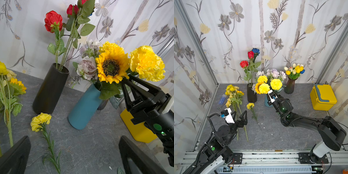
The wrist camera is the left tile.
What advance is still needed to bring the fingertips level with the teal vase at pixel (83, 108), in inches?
10.3
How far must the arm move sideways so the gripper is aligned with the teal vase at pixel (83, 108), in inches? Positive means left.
-1.7
